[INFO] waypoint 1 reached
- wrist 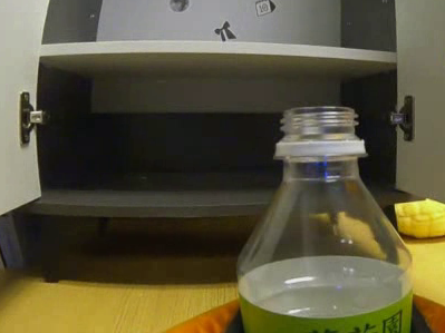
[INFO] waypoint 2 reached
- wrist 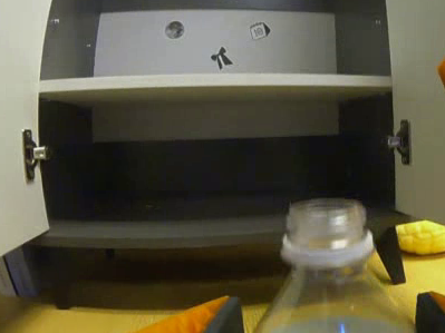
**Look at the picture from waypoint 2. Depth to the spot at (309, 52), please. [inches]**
26.7 inches.

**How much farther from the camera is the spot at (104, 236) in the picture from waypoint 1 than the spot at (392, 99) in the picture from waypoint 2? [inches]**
9.2 inches.

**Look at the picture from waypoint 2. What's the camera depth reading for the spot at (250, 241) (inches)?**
17.0 inches.

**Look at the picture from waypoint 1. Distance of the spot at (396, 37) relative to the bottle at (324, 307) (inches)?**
17.1 inches.

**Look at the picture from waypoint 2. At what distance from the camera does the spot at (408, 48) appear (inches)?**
14.5 inches.

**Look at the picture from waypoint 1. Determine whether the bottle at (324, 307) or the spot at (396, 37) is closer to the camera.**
The bottle at (324, 307).

